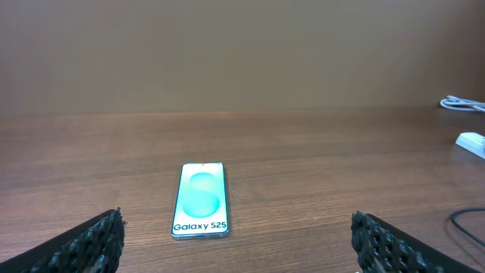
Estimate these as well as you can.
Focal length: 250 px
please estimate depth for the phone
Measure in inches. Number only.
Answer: 12.3
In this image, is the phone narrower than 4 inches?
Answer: yes
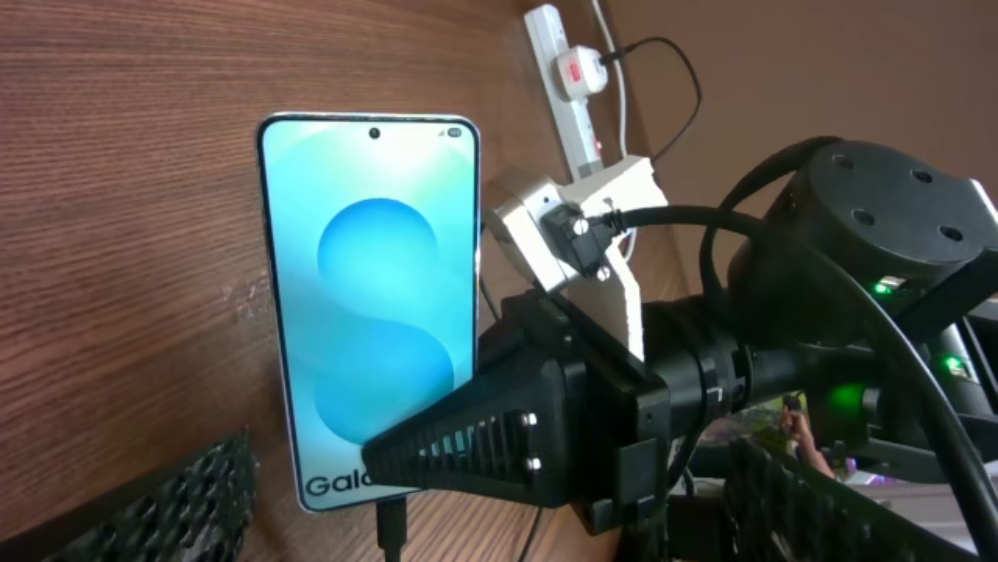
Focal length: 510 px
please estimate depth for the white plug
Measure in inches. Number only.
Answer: 20.4
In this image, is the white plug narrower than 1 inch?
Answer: no
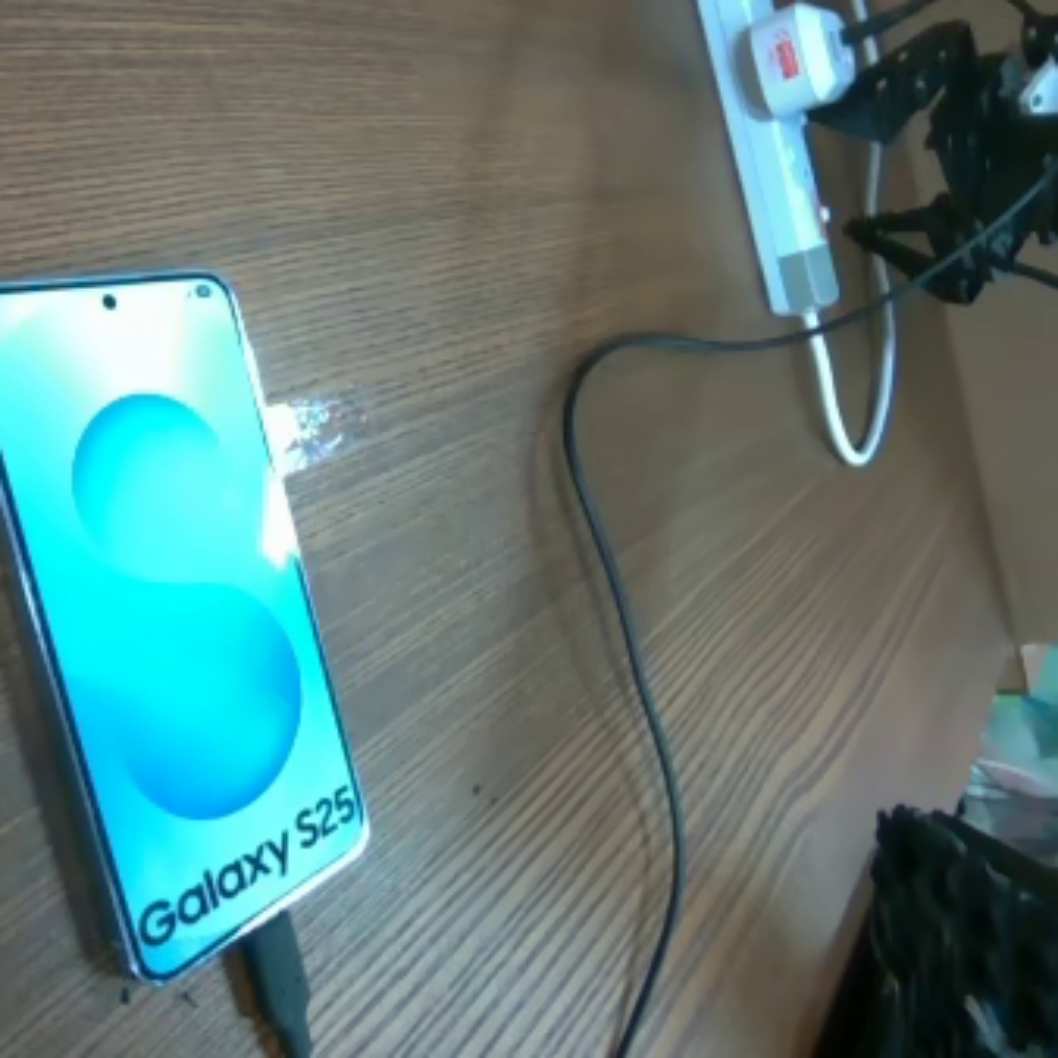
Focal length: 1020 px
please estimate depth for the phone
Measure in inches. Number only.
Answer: 8.5
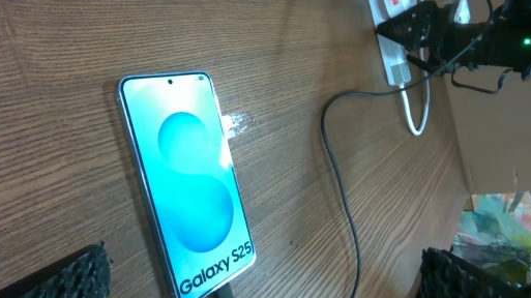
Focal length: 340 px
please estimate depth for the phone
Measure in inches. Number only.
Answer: 8.5
